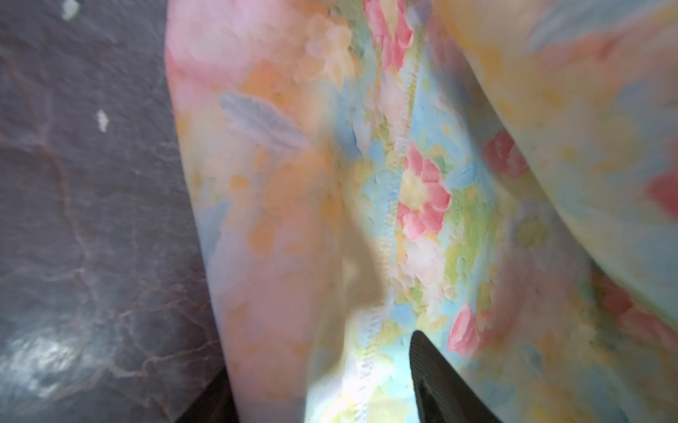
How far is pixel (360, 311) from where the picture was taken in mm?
110
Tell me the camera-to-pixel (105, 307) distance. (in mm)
75
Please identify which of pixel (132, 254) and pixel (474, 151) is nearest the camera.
pixel (132, 254)
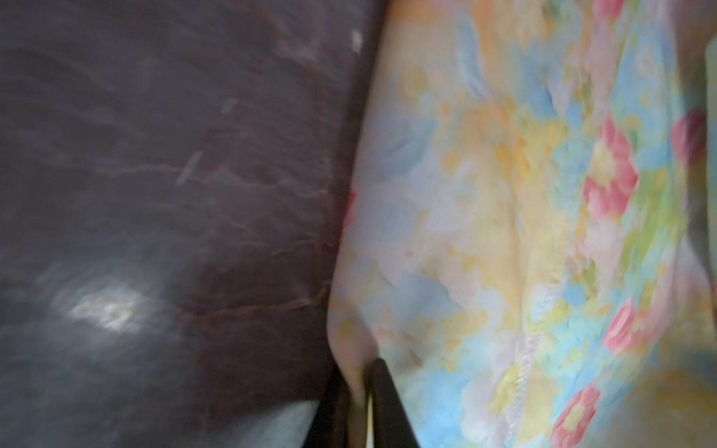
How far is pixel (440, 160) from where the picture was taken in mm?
87
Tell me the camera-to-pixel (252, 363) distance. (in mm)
85
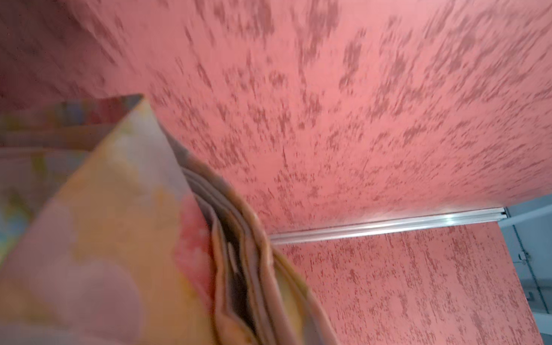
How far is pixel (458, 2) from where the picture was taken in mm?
180
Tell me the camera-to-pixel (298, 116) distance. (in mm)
273
